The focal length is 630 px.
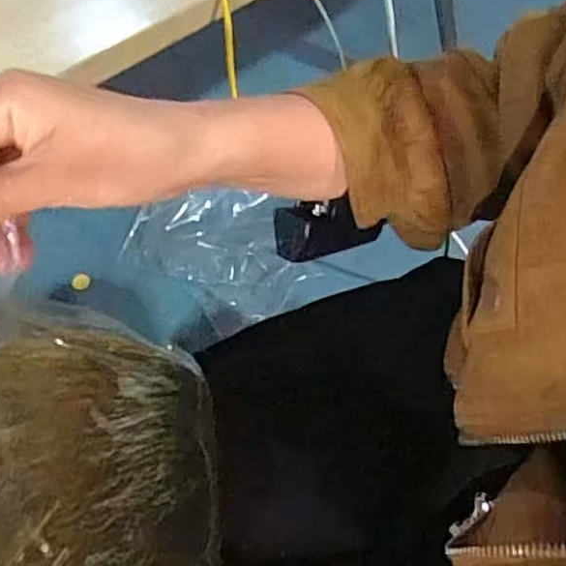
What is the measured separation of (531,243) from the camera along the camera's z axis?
0.877ft

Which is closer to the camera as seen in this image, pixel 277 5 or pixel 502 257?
pixel 502 257

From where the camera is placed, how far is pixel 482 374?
0.991ft

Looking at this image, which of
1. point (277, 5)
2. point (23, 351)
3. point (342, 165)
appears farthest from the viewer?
point (277, 5)

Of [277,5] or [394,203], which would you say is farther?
[277,5]

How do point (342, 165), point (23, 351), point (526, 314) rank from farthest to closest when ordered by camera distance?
1. point (342, 165)
2. point (23, 351)
3. point (526, 314)

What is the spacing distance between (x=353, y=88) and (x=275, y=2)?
247 millimetres

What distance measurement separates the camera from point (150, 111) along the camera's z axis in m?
0.29

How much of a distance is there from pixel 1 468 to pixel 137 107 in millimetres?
158

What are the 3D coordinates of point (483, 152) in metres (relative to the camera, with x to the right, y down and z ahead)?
(0.118, -0.077, 0.353)

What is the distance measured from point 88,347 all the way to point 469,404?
19.2 centimetres

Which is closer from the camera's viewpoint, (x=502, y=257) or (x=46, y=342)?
(x=502, y=257)

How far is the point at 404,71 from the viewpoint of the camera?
348mm

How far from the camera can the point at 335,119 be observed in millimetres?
327

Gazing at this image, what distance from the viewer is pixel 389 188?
1.143ft

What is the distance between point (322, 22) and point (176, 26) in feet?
0.49

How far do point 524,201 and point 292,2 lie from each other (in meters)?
0.36

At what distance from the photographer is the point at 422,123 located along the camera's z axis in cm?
33.6

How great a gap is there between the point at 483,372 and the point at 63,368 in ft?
0.65

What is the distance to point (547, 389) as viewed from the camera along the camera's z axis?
27.3 cm

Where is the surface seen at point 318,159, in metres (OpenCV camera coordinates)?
(0.020, -0.067, 0.328)

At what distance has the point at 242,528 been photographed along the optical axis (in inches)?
19.43

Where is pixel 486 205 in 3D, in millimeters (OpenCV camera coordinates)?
(126, -49, 378)
